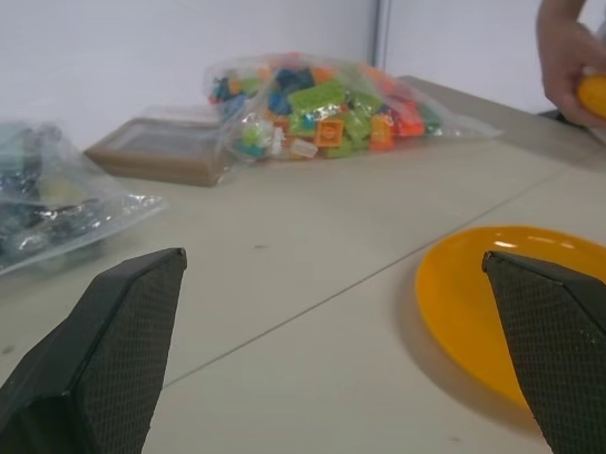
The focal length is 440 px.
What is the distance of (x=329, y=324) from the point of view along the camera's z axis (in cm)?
31.9

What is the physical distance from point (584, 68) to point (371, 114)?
248 millimetres

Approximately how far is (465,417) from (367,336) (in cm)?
8.1

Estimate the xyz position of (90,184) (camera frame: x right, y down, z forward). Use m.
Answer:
(-0.203, -0.041, 0.418)

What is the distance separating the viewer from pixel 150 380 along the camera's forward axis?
0.258 ft

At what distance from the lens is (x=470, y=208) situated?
464 millimetres

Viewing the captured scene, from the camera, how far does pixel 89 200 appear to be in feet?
1.241

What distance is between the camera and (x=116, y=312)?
68 mm

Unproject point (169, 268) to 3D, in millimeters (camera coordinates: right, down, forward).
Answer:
(-27, 9, 90)

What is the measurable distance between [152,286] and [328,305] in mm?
264

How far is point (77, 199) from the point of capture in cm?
38.0

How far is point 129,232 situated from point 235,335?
169 mm

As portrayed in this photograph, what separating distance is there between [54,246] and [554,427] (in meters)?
0.390

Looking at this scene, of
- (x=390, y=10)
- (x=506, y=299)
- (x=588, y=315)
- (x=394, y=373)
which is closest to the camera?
(x=588, y=315)

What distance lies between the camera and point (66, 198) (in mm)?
382

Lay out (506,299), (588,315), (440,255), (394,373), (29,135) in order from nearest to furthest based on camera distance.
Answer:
(588,315)
(506,299)
(394,373)
(440,255)
(29,135)

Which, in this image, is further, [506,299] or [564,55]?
[564,55]

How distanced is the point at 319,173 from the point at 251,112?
112mm

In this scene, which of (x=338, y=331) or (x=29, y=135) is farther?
(x=29, y=135)

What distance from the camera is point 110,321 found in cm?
6.6

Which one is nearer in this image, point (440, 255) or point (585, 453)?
point (585, 453)

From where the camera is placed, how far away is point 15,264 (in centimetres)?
35.0

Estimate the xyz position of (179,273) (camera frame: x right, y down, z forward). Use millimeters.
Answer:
(-27, 10, 97)
